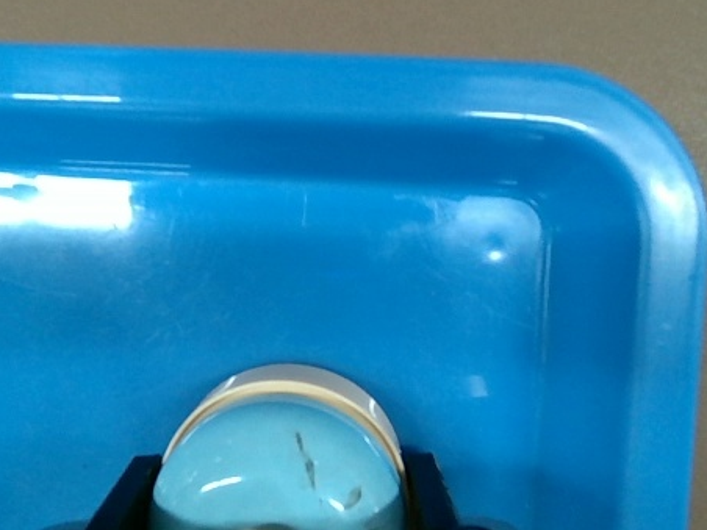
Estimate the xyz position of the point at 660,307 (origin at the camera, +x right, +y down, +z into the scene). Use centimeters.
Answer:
(6.3, 0.9, 12.8)

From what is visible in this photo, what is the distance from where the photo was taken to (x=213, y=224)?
6.21 inches

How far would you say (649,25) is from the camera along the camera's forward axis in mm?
156

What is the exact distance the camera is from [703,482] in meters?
0.161

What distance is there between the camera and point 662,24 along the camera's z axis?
0.156 m

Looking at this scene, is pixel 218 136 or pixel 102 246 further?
pixel 102 246

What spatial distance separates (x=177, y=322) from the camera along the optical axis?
0.159m

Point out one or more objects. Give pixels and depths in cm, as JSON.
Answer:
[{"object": "blue tray", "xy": [288, 224], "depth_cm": 15.7}, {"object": "bell", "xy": [282, 507], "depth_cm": 12.1}]

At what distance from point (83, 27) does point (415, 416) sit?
0.448 ft

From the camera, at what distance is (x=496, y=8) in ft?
0.514

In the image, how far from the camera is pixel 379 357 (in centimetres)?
15.9

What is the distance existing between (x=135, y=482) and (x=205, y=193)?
0.239 ft

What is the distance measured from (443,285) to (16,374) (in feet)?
0.387

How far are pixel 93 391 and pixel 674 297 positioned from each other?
14.3 centimetres

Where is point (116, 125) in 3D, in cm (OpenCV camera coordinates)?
(-5.2, -3.1, 13.0)

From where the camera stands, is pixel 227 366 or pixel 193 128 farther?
pixel 227 366

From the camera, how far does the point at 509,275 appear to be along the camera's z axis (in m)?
0.156
